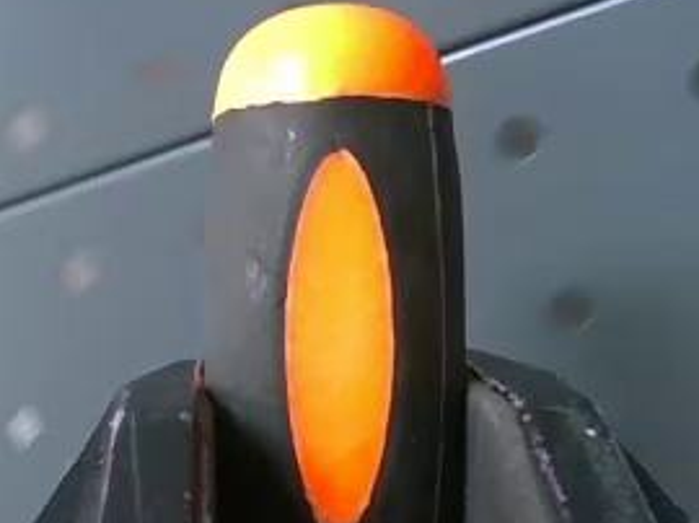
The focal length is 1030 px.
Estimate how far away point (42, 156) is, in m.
0.166
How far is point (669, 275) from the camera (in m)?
0.131
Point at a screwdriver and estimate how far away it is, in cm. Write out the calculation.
Position in the image: (337, 428)
Edges: (216, 423), (462, 423)
Apparent span = 462 - 216 = 246 px
Real span ≈ 2.2 cm
Distance from the camera = focal length * real span / apparent span = 1030 * 2.2 / 246 = 9.2 cm
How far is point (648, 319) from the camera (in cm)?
13.4
